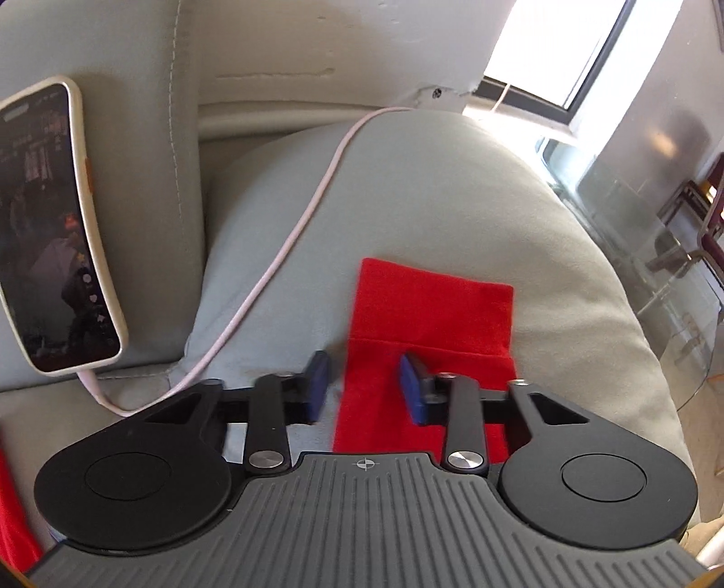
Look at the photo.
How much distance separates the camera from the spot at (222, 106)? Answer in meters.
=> 0.25
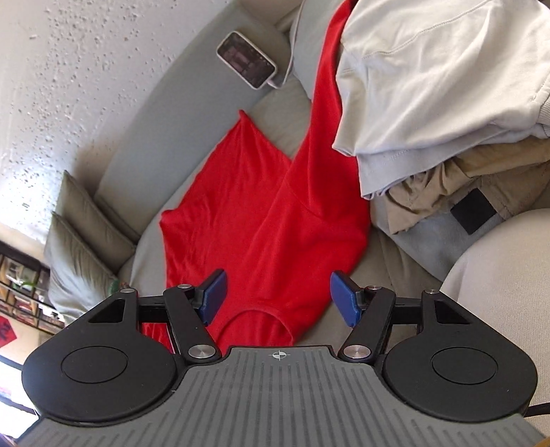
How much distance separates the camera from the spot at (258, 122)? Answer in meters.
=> 0.54
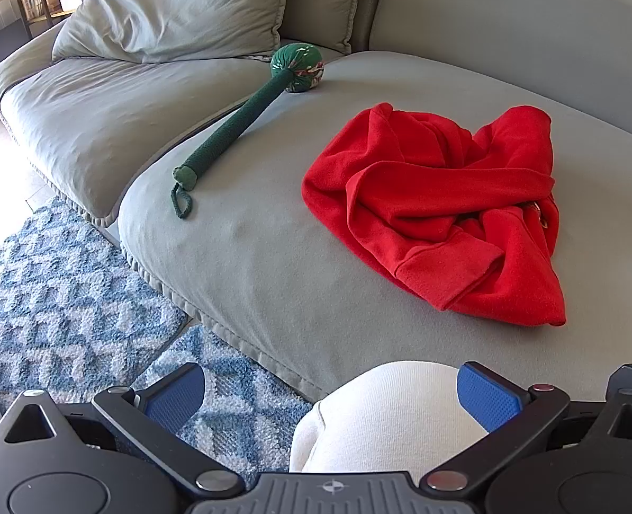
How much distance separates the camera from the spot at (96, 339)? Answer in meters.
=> 0.71
